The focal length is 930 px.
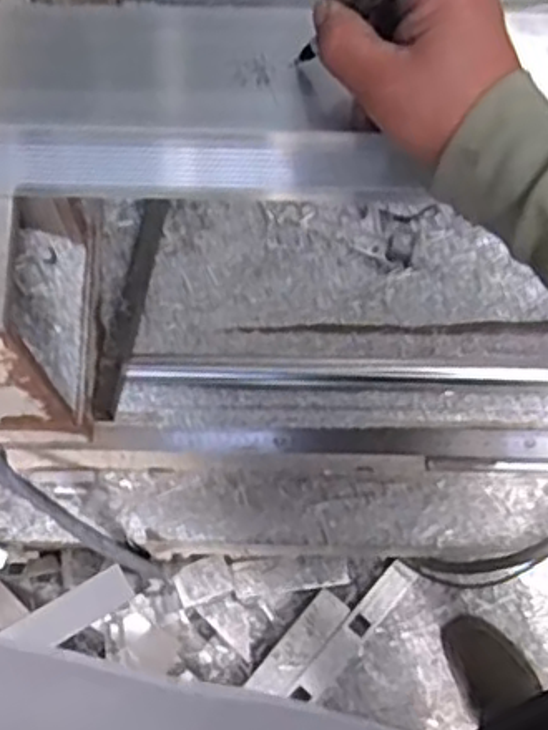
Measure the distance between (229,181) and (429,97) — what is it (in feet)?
0.537

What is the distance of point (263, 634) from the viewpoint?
133.1 cm

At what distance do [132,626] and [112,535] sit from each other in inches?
6.68

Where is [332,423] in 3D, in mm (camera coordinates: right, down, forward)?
(61, 62, 969)

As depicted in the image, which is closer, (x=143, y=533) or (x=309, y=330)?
(x=309, y=330)

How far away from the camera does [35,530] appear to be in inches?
48.13

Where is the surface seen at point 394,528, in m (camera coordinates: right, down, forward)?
(0.157, 0.214, 1.210)

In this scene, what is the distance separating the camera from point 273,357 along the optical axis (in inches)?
37.22

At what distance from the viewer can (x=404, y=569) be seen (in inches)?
54.07

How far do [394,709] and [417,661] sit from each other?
77mm

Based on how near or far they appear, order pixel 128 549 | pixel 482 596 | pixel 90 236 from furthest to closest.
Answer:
pixel 482 596, pixel 128 549, pixel 90 236

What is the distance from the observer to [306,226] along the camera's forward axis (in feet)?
3.558

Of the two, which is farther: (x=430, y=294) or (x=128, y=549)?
(x=128, y=549)

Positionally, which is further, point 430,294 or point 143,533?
point 143,533

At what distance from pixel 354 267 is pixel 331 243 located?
4.1 cm

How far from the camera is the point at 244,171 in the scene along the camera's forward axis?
1.903 ft

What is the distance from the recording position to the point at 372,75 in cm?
45.9

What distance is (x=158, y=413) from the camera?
95.3 cm

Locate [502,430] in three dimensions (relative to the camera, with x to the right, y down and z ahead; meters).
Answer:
(0.236, 0.068, 0.968)

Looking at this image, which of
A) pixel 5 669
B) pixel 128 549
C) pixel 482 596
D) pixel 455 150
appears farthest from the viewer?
pixel 482 596

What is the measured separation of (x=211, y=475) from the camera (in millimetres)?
1219

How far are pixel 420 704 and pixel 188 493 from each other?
0.477m

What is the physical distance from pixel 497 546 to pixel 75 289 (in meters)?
0.671
